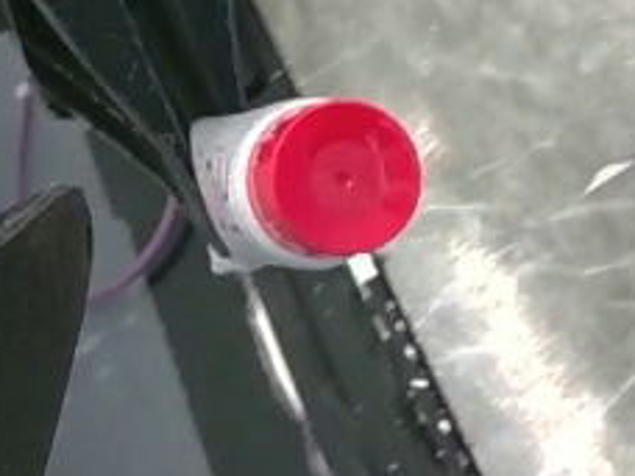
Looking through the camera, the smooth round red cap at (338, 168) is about 19 cm away.
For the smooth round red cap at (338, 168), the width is 3 cm.
